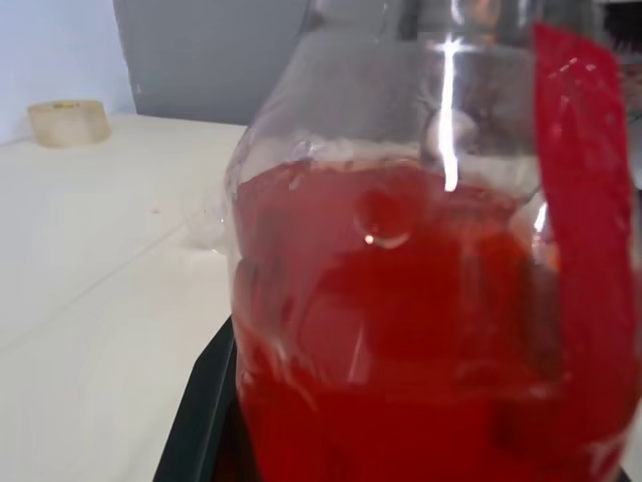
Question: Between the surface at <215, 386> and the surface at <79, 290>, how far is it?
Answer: Approx. 0.249 meters

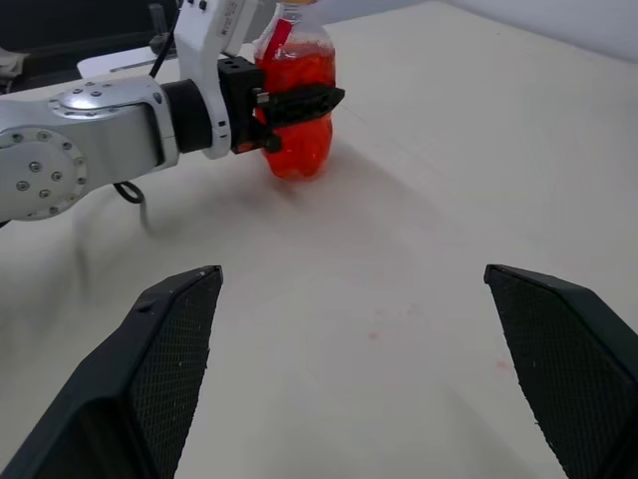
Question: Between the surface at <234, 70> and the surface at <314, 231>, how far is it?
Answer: Approx. 0.126 meters

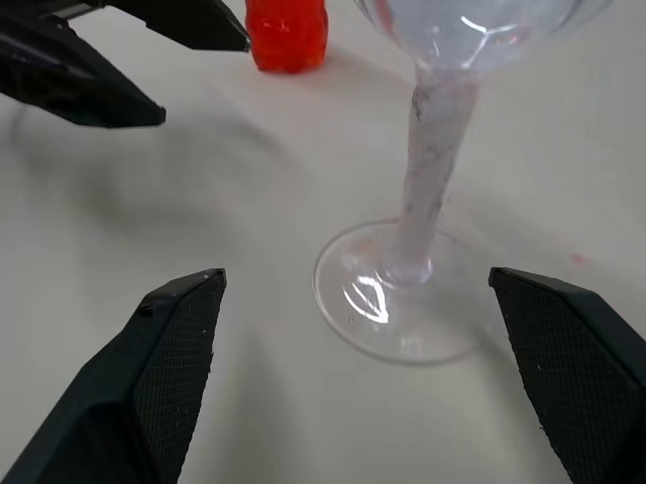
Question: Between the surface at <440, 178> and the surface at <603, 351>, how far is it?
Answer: Approx. 0.061 meters

